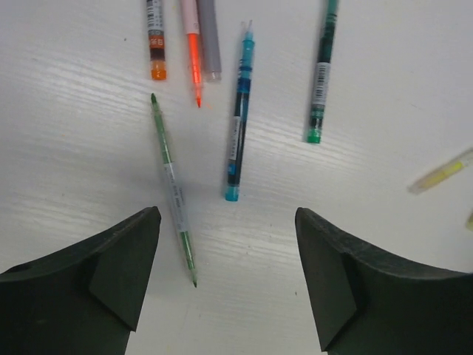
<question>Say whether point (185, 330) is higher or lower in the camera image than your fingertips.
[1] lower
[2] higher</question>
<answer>1</answer>
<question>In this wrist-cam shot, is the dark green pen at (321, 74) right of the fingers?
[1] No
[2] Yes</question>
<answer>2</answer>
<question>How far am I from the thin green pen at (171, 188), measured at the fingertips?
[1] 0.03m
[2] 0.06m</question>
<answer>2</answer>
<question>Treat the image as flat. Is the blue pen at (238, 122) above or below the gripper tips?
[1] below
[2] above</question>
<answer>2</answer>
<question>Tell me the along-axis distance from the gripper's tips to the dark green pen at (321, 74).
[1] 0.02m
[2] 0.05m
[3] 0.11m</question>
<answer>3</answer>
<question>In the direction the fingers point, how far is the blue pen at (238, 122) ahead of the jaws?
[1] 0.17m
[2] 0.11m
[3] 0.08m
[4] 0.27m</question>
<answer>3</answer>
